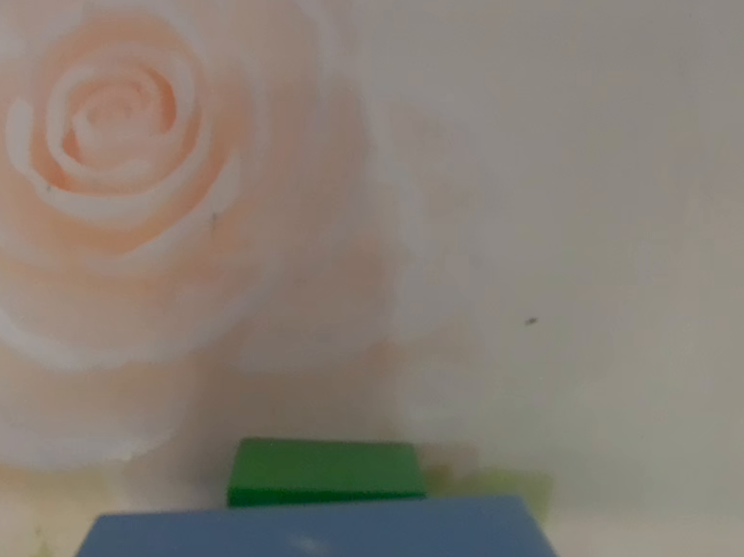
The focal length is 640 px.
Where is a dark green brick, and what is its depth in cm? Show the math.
Position in the image: (283, 468)
Edge pixels: (231, 472), (418, 464)
Apparent size = sqrt((418 - 231)^2 + (472 - 464)^2) = 187 px
Physical size: about 3.3 cm
Depth = focal length * physical size / apparent size = 640 * 3.3 / 187 = 11.3 cm
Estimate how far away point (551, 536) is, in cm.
12.2
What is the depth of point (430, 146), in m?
0.114
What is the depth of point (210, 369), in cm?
12.0
